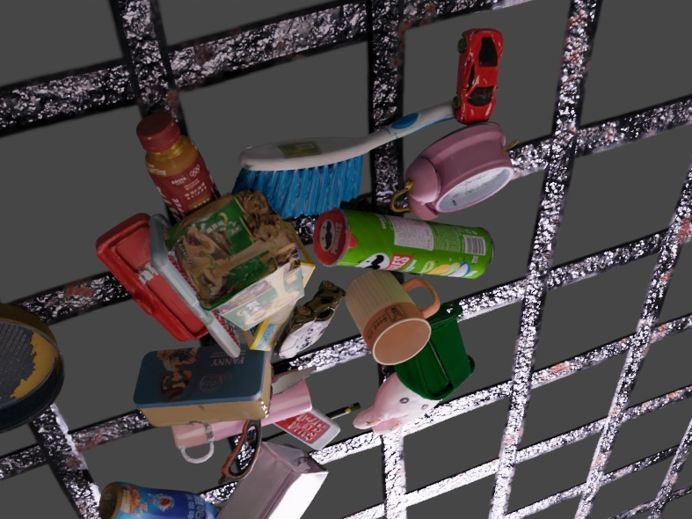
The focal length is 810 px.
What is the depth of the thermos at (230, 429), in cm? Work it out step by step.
Opposite edges: (174, 438), (314, 370)
Physical span across the view ≈ 22.1 cm
Span in the image = √((314 − 174)² + (438 − 370)²) = 156 px
Depth = focal length × physical span / span in the image = 810 × 22.1 / 156 = 114.8 cm
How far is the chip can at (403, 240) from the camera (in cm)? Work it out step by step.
Opposite edges: (313, 235), (493, 252)
Physical span across the view ≈ 22.6 cm
Span in the image = √((493 − 313)² + (252 − 235)²) = 181 px
Depth = focal length × physical span / span in the image = 810 × 22.6 / 181 = 101.1 cm
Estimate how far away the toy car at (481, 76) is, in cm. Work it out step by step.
Opposite edges: (481, 28), (472, 124)
Physical span across the view ≈ 10.8 cm
Span in the image = √((481 − 472)² + (124 − 28)²) = 96 px
Depth = focal length × physical span / span in the image = 810 × 10.8 / 96 = 91.1 cm
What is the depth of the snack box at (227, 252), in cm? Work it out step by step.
Opposite edges: (209, 203), (274, 313)
Physical span across the view ≈ 13.6 cm
Span in the image = √((274 − 209)² + (313 − 203)²) = 128 px
Depth = focal length × physical span / span in the image = 810 × 13.6 / 128 = 86.1 cm
